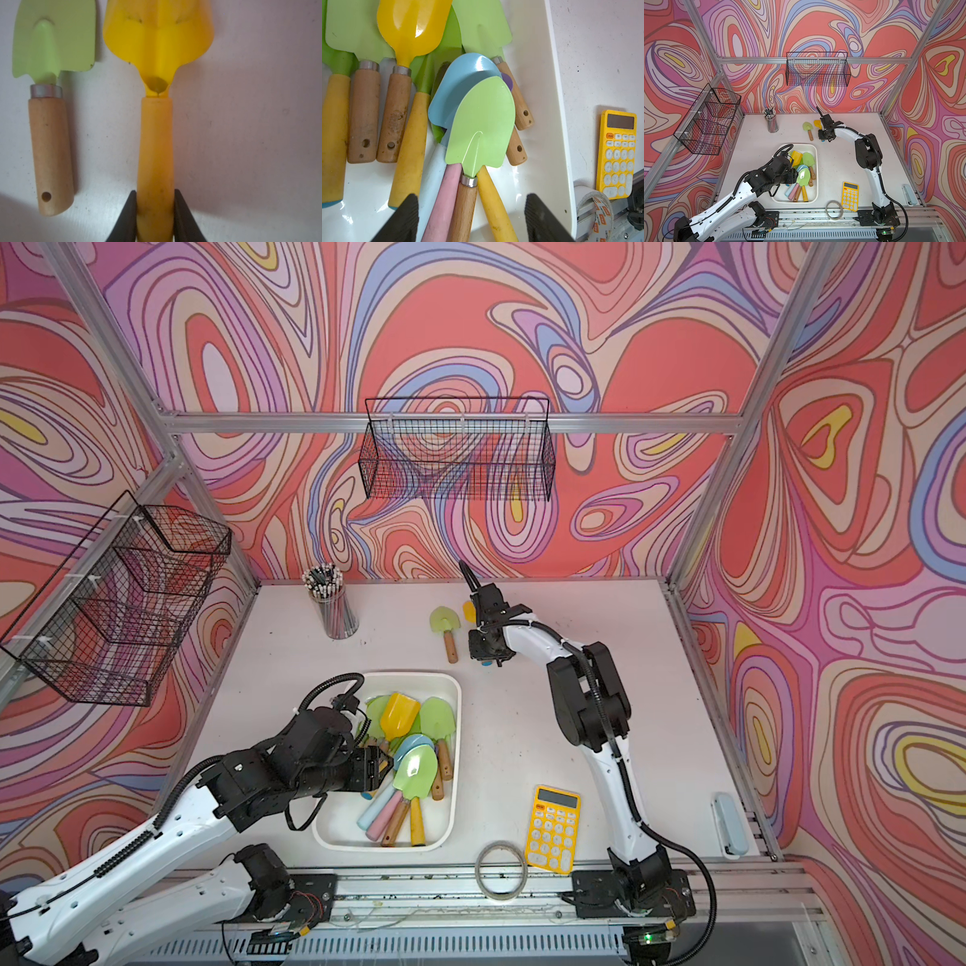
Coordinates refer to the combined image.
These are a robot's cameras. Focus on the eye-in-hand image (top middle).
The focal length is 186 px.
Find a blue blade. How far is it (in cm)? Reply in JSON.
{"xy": [463, 72], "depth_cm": 19.2}
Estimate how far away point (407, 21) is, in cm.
18.5
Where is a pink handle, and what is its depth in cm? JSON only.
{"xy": [440, 213], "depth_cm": 19.0}
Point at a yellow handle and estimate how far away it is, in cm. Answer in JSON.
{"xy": [494, 213], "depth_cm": 20.7}
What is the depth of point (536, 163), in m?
0.230
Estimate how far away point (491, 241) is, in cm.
22.2
